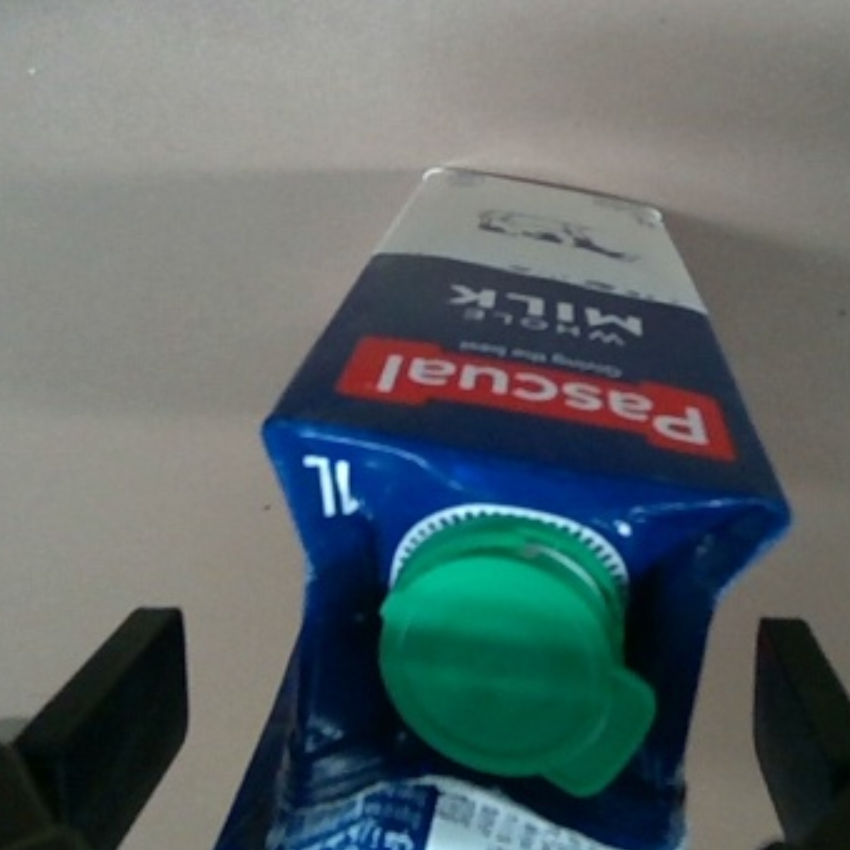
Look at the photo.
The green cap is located 5.0 cm from the end effector's fingertips.
